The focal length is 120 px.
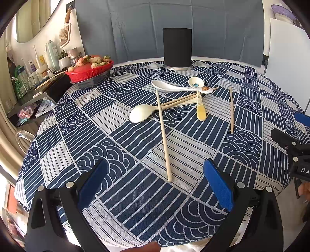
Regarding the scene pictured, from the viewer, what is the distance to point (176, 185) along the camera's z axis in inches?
4.78

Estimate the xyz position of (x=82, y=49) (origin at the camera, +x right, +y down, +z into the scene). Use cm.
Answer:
(-38.8, -41.5, 45.8)

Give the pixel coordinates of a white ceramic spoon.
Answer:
(166, 86)

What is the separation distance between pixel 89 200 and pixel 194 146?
14.1 centimetres

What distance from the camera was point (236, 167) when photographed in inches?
4.90

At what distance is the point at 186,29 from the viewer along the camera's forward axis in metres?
0.29

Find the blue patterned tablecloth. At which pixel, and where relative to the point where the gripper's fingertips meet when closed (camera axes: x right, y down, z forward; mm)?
(116, 155), offset (-53, 6, 26)

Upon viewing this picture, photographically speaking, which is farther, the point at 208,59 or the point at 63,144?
the point at 208,59

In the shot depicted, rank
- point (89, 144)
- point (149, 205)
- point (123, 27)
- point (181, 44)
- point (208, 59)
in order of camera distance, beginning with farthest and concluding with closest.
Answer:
point (208, 59), point (123, 27), point (181, 44), point (89, 144), point (149, 205)

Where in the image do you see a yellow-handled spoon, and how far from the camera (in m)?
(201, 111), 0.196 m

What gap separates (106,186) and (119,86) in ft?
0.91

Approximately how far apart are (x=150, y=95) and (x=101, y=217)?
24.6 centimetres

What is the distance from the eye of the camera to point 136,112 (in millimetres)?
203

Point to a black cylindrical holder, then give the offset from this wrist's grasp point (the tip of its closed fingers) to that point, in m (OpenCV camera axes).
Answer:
(177, 48), offset (0.076, -0.297, 0.208)

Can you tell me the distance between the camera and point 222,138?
0.16 m

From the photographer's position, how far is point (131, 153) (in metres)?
0.16

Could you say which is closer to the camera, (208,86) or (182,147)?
(182,147)

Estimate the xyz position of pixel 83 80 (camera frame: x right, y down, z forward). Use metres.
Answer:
(-0.215, -0.140, 0.299)

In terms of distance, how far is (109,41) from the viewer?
45.9 cm

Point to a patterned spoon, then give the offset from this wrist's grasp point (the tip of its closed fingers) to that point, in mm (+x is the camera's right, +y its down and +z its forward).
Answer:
(196, 81), offset (111, -151, 156)

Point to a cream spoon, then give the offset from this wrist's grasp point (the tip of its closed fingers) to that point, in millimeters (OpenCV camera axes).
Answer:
(140, 113), offset (-24, -55, 70)

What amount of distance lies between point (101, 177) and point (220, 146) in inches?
6.15

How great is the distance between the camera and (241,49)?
47.4 centimetres
